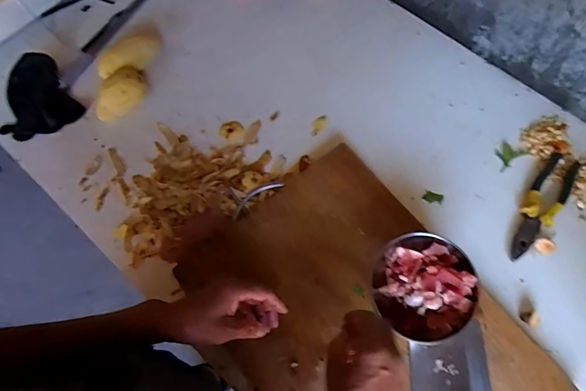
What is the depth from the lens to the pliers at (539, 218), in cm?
61.3
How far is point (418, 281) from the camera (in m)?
0.497
